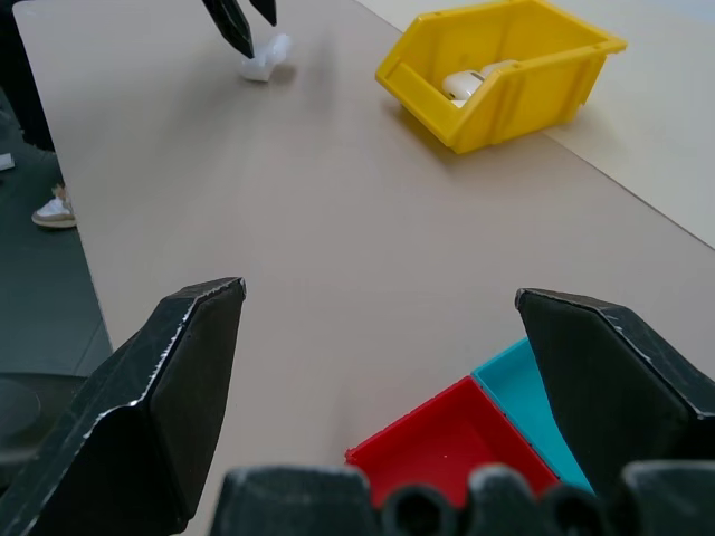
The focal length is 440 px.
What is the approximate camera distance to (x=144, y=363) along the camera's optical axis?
61mm

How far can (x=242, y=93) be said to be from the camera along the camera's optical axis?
1.392 feet

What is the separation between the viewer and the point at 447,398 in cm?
20.1

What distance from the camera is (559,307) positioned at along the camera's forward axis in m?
0.085

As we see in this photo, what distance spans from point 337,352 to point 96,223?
20.2cm

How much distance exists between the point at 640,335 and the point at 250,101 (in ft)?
1.347

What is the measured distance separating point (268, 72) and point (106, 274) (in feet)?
0.826

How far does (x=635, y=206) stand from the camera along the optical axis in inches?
12.89

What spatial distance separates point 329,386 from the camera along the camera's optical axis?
0.232 meters

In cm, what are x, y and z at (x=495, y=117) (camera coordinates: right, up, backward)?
(11.1, 11.4, -34.0)

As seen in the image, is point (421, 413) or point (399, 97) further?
point (399, 97)

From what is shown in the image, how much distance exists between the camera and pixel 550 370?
0.088 metres

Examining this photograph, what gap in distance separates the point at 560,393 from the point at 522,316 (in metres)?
0.022

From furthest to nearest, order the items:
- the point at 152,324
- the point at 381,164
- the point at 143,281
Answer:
the point at 381,164
the point at 143,281
the point at 152,324

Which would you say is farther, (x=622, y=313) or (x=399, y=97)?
(x=399, y=97)

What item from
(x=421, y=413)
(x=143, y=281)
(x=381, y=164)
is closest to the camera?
(x=421, y=413)

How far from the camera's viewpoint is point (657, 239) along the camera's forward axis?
1.001 ft

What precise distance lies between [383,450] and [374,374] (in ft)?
0.159

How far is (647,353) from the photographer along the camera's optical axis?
0.064 meters

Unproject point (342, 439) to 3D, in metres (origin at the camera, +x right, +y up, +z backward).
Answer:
(-0.004, -0.085, -0.214)

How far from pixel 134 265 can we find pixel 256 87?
230 mm

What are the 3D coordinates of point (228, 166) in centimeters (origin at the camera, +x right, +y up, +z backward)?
(-9.9, 7.8, -35.3)
